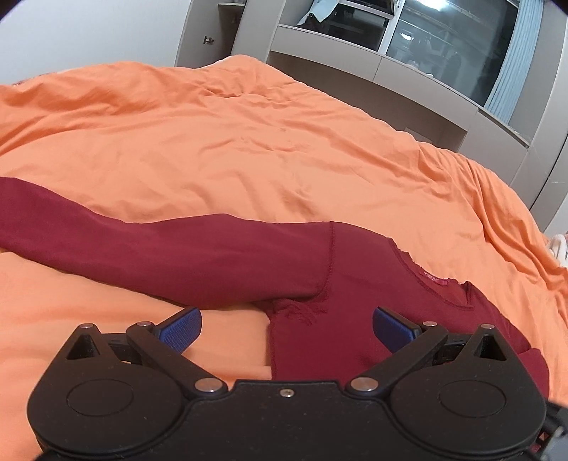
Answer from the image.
**Compared with the orange duvet located at (249,142), is the dark red long-sleeved shirt located at (358,283) farther from the camera?**
no

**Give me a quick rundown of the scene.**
A dark red long-sleeved top is spread on rumpled orange fabric, with one sleeve stretched out to the left. Black gripper hardware with blue parts fills the bottom of the frame. Behind are pale grey panels and a dark window with light blue curtains.

**Please report the distance between the lens and point (252,72).**
90.2cm

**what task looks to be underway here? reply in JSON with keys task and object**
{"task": "probably folding or spreading out clothing", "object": "dark red long-sleeved top"}

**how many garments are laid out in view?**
Just one

**Is it the case that point (182,238) is closer to the camera than point (138,170)?**
yes

**Depth reading at point (235,156)?**
47.3cm

